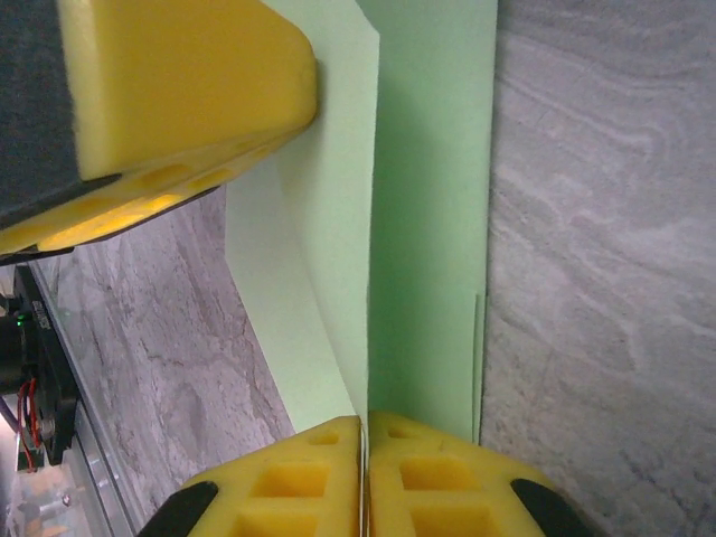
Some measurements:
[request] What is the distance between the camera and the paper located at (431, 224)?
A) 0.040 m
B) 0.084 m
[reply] B
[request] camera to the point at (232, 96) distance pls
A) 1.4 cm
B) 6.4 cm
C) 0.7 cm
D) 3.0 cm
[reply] B
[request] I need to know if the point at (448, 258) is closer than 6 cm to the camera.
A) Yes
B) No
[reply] B
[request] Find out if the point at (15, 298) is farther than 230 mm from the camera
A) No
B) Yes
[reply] B
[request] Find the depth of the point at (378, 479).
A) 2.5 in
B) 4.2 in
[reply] A
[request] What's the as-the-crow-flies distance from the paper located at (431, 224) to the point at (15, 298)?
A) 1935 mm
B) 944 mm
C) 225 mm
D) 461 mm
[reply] D
